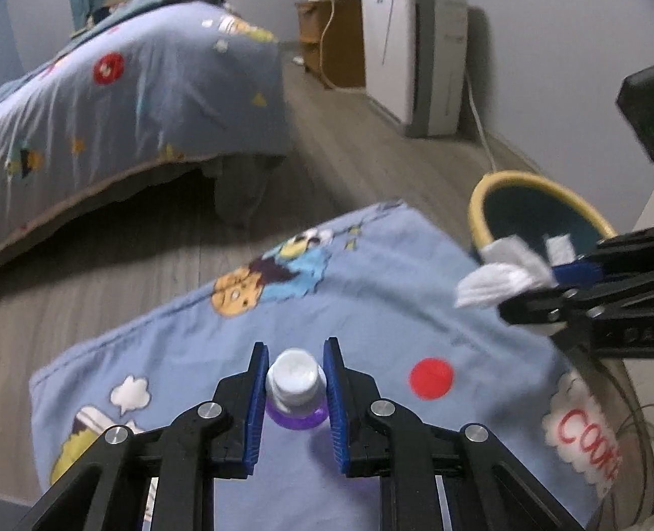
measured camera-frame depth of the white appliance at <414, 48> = 768 millimeters
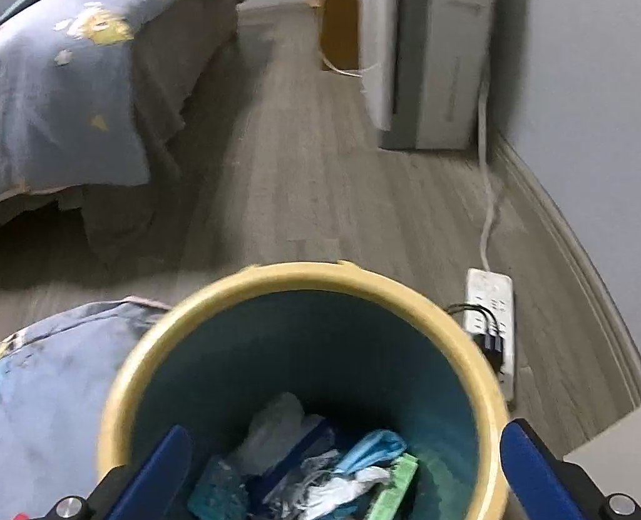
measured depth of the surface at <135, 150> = 562 millimeters
